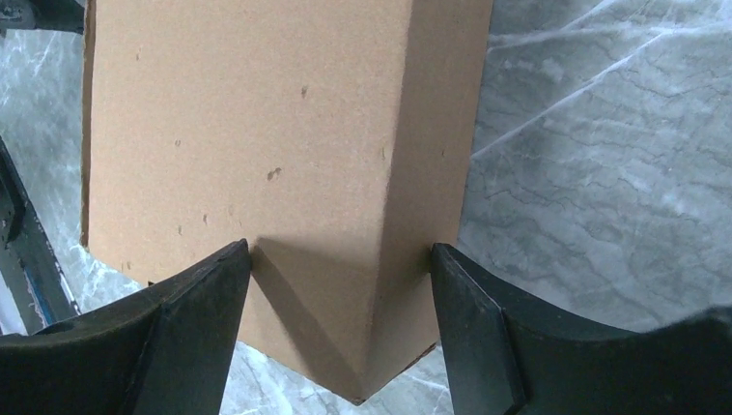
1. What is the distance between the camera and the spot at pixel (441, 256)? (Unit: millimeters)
roughly 129 mm
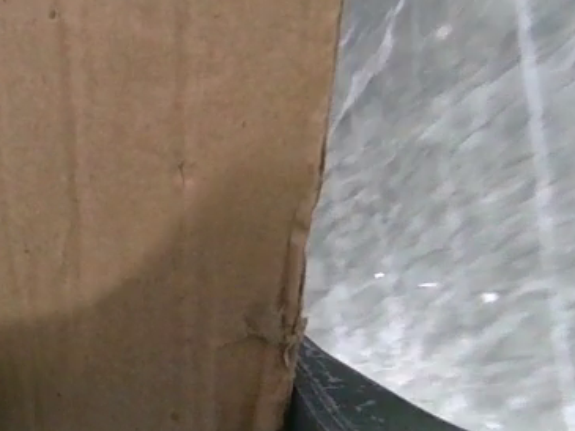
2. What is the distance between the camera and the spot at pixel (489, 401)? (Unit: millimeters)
roughly 374 mm
